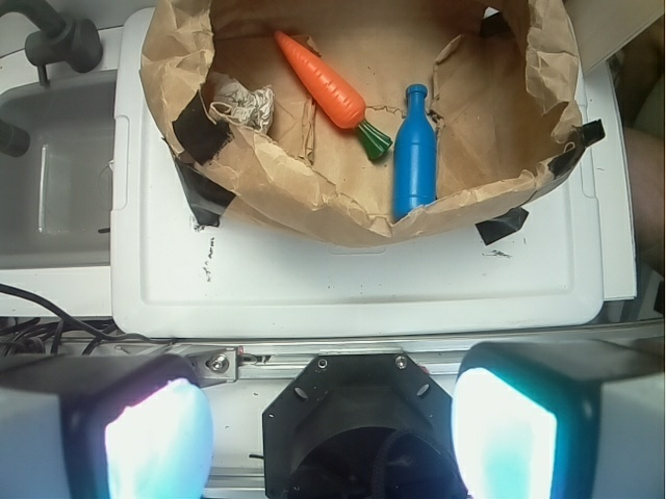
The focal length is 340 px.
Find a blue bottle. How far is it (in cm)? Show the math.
Pixel: (414, 182)
Opposite edges: (394, 152), (435, 152)
Span in the image = 435 - 394 = 41 px
True span ≈ 3.1 cm
Depth = focal length · true span / span in the image = 340 · 3.1 / 41 = 25.7 cm
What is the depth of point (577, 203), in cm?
27.5
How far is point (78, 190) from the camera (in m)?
0.297
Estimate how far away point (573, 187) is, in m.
0.276
